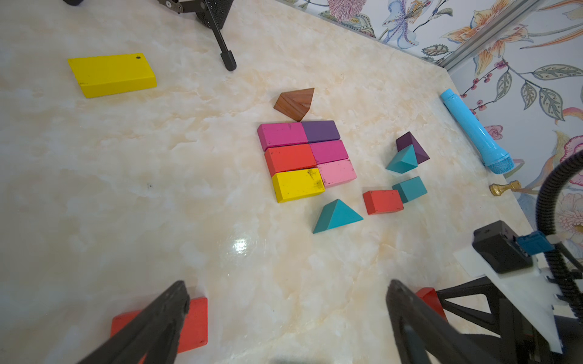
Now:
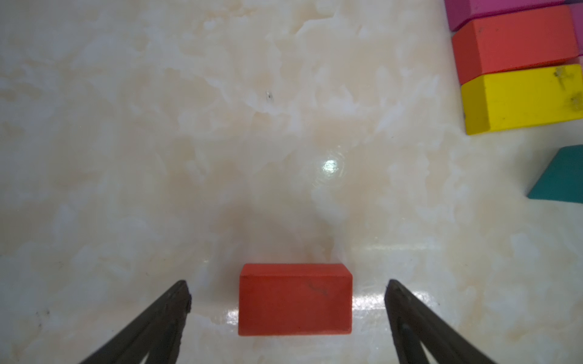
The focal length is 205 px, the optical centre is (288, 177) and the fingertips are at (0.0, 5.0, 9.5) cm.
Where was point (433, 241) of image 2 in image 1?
[266, 268]
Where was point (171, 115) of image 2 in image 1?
[61, 202]
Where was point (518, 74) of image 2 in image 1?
[292, 172]
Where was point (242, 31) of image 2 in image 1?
[131, 147]
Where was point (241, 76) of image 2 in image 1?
[128, 174]
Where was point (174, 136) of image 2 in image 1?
[61, 218]
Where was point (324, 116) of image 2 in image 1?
[190, 197]
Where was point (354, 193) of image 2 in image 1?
[212, 244]
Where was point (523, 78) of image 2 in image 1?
[294, 174]
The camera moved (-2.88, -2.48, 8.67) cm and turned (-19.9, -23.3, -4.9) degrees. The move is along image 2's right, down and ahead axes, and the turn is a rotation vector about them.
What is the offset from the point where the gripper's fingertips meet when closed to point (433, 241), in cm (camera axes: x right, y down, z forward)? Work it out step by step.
In image 1: (266, 268)
Lens distortion: small
Corrected for the turn = (266, 268) rotated by (19.9, 23.3, 4.9) degrees = (346, 194)
Parallax in x = 346 - 433 = -87 px
Pixels from centre = 346 - 288 = 58 px
Depth = (focal length * move right - pixels from centre * move ahead) / parallax = (205 * (-2.88) - 58 * 8.67) / (-87) = (-590.4 - 502.86) / (-87) = -1093.26 / (-87) = 12.6 cm
Right of the camera: about 9.0 cm
Down from the camera: about 3.7 cm
Offset = (right, down, depth) - fingertips = (9.0, 3.7, 12.6) - (0.0, 5.0, 9.5) = (9.0, -1.3, 3.1) cm
Between the fingers? no
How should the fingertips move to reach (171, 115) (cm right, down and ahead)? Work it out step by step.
In image 1: (61, 202)
Lens distortion: small
Corrected for the turn = (61, 202) rotated by (19.9, 23.3, 4.9) degrees = (192, 120)
Parallax in x = 192 - 171 = 21 px
Pixels from centre = 192 - 288 = -96 px
Depth = (focal length * move right - pixels from centre * move ahead) / parallax = (205 * (-2.88) - (-96) * 8.67) / 21 = (-590.4 - (-832.32)) / 21 = 241.92 / 21 = 11.5 cm
Right of the camera: about -6.6 cm
Down from the camera: about -3.3 cm
Offset = (right, down, depth) - fingertips = (-6.6, -3.3, 11.5) - (0.0, 5.0, 9.5) = (-6.6, -8.3, 2.0) cm
Between the fingers? no
